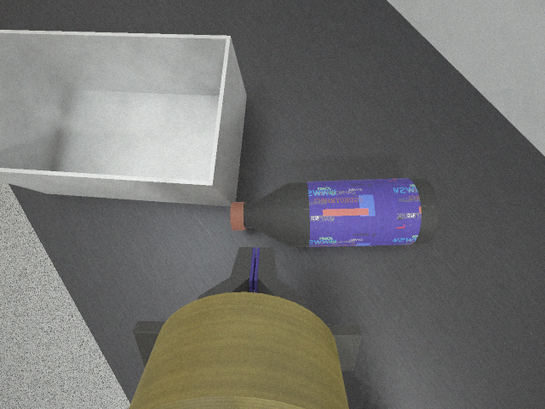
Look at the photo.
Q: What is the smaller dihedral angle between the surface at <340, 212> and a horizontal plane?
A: 8 deg
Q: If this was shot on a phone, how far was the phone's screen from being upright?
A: 79 deg
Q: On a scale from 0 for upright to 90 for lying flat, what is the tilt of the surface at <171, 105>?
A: 90 deg
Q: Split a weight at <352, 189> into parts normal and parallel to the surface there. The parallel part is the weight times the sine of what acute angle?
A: 33 deg
